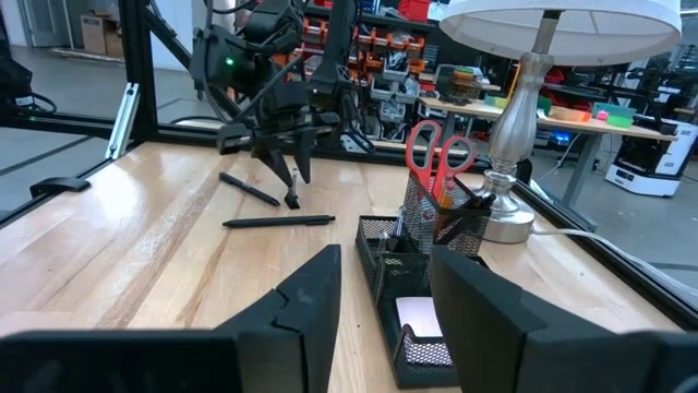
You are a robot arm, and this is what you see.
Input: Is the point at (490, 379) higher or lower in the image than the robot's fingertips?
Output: lower
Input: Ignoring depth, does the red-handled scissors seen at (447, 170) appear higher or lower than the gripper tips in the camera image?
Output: higher
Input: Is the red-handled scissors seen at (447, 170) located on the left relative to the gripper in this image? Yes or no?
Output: no
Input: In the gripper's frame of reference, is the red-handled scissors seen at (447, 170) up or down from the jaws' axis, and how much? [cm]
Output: 5.8 down
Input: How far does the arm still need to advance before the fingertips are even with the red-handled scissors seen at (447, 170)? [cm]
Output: 29.6
